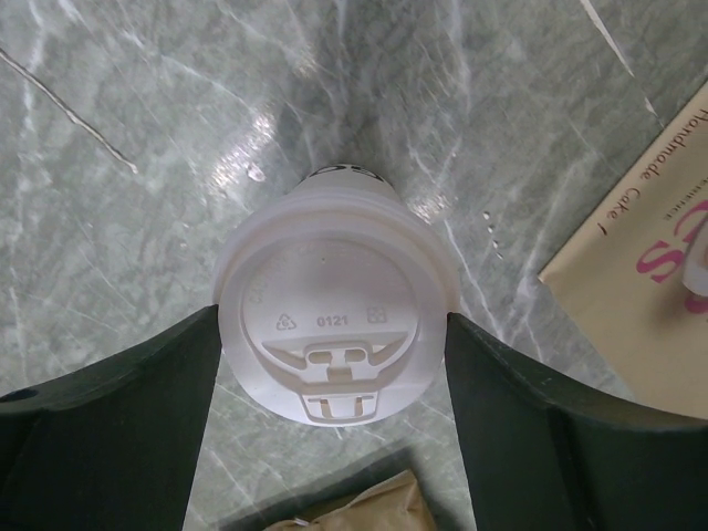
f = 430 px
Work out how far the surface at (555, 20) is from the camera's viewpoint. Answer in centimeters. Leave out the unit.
21.1
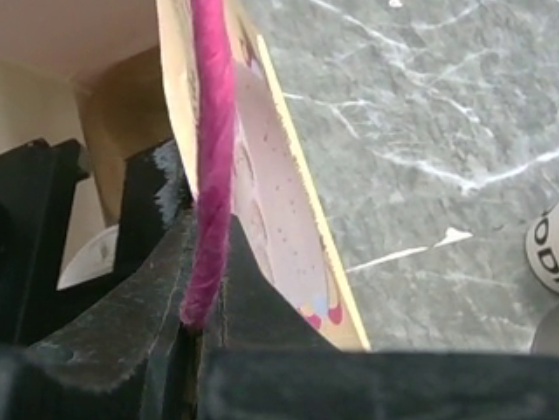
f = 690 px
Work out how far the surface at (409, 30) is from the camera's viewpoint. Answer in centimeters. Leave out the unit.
51.1
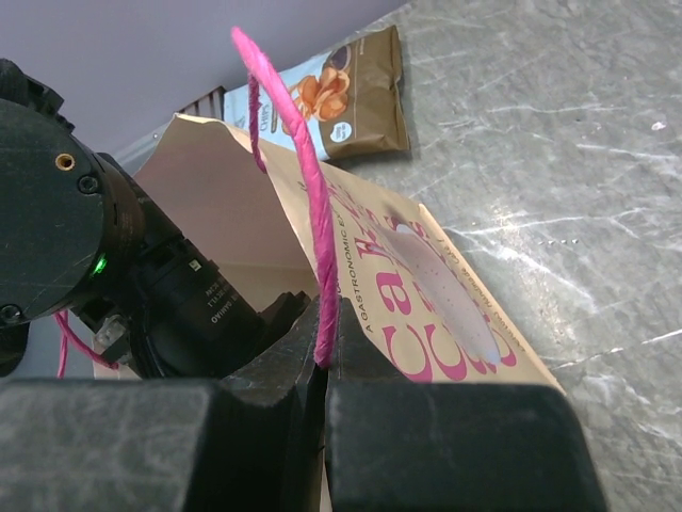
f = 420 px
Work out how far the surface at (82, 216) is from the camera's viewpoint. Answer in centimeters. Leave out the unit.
10.3
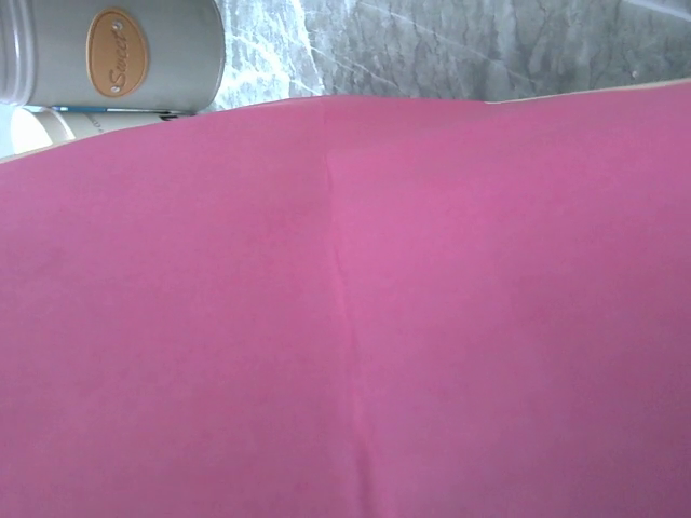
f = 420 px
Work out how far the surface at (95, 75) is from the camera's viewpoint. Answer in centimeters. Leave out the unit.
28.4
